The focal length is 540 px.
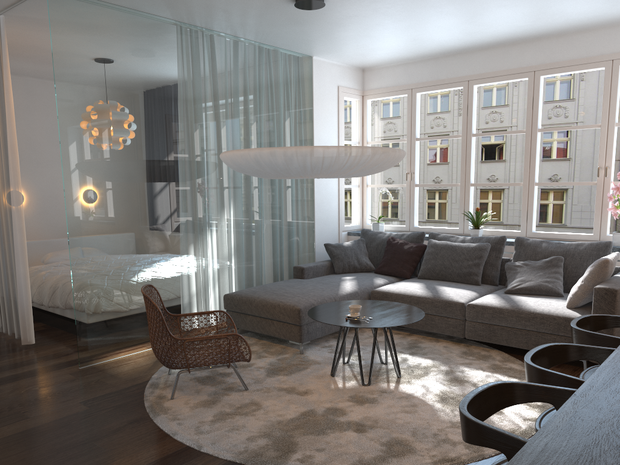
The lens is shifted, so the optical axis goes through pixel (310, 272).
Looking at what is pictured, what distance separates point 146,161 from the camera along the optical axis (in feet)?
14.6

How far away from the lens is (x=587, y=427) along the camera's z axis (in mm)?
1574

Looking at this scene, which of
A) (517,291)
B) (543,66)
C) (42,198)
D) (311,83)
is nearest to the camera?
(517,291)

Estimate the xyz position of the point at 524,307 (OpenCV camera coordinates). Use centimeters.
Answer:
(168, 28, 421)

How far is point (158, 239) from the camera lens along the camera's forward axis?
462 cm

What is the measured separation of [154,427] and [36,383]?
130cm

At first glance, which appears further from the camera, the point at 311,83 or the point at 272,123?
the point at 311,83

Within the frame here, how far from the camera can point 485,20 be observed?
15.3 feet

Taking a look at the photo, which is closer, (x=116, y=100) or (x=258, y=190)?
(x=116, y=100)

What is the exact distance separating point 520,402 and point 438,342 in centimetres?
278

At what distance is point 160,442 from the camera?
296 cm

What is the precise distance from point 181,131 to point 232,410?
2.58 meters

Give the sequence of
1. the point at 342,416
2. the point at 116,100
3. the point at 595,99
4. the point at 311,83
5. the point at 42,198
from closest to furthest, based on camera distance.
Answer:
the point at 342,416 → the point at 116,100 → the point at 311,83 → the point at 42,198 → the point at 595,99

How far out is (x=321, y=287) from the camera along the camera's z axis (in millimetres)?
5036

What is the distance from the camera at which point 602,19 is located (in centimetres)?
470

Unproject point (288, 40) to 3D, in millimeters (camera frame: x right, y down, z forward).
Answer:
(-210, -2267, 5220)

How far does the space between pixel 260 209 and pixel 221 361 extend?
90.8 inches

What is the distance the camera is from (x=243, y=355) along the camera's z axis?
3.57 metres

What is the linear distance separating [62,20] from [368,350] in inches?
134

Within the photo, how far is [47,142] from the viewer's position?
7.01 meters

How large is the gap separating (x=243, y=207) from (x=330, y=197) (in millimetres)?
1403

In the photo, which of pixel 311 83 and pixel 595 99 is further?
pixel 595 99

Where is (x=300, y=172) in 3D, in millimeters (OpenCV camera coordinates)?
(-67, -709, 3801)
